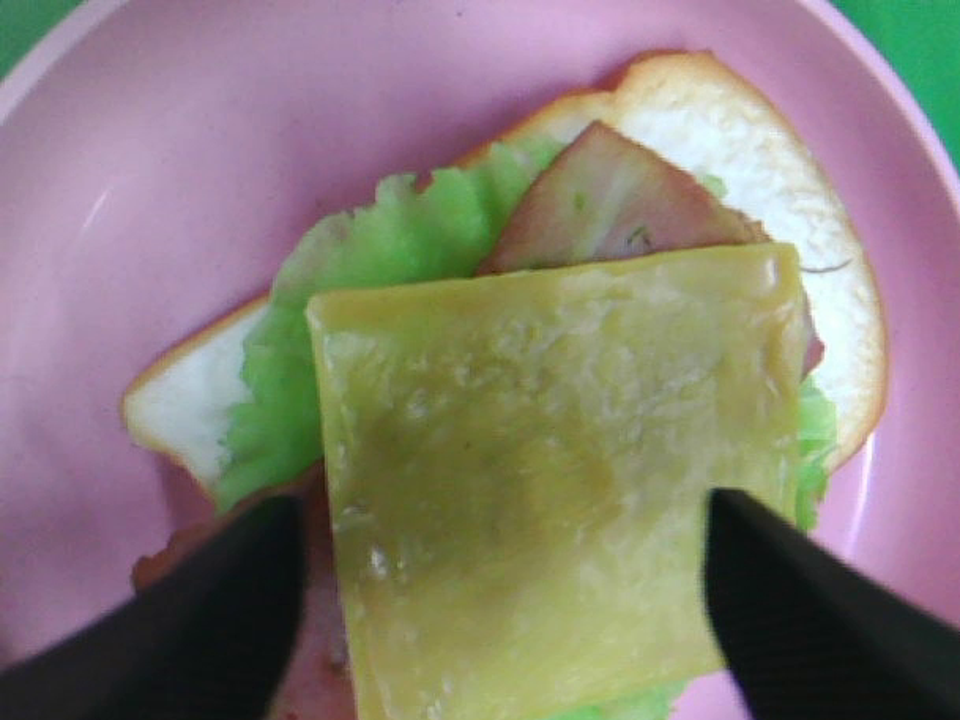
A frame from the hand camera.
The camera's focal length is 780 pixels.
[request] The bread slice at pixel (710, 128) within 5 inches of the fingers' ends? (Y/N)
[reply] Y
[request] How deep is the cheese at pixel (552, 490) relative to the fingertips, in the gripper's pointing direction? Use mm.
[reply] 13
